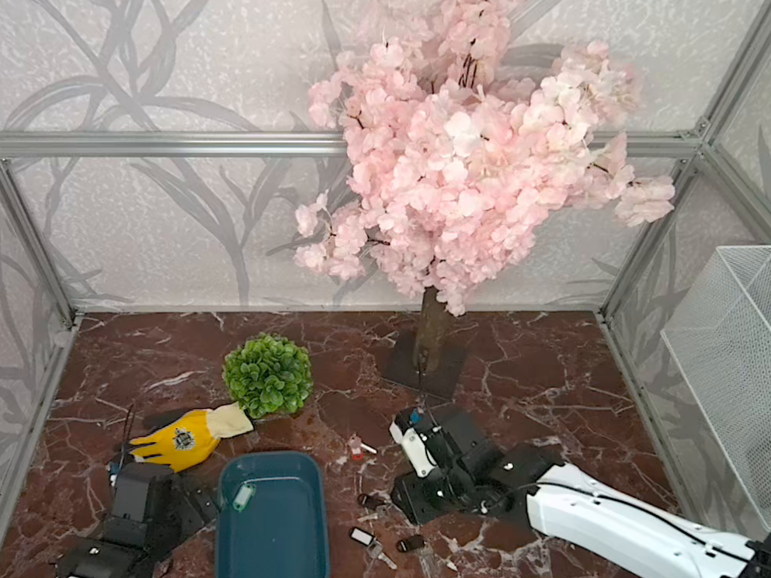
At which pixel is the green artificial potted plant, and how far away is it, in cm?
(269, 374), 95.5 cm
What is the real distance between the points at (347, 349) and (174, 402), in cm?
35.8
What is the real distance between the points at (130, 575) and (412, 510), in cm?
35.3
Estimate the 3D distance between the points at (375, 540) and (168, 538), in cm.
34.2
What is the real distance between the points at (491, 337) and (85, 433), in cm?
82.1
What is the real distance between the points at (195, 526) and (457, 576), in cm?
41.0
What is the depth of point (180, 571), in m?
0.879
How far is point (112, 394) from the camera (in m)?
1.097
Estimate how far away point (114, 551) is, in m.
0.603
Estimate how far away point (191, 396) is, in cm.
109.4
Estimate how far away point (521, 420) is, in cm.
105.8
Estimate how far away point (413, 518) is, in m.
0.745
